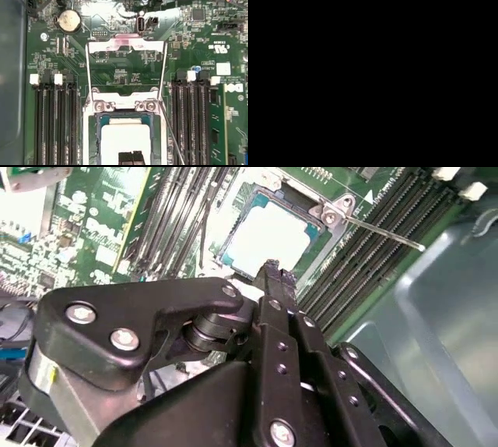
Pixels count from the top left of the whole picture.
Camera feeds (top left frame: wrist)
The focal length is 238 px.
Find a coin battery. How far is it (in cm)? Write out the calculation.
Position in the image: (69, 21)
Opposite edges: (62, 12), (76, 32)
Apparent span = sqrt((76 - 62)^2 + (32 - 12)^2) = 24 px
Real span: about 2.3 cm
Distance from the camera = focal length * real span / apparent span = 238 * 2.3 / 24 = 22.8 cm
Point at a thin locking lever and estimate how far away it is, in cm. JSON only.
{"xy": [176, 141], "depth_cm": 21.4}
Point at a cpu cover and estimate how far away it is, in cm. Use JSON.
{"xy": [125, 44], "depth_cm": 22.2}
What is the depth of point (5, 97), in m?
0.181
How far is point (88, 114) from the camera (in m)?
0.214
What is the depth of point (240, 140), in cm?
21.9
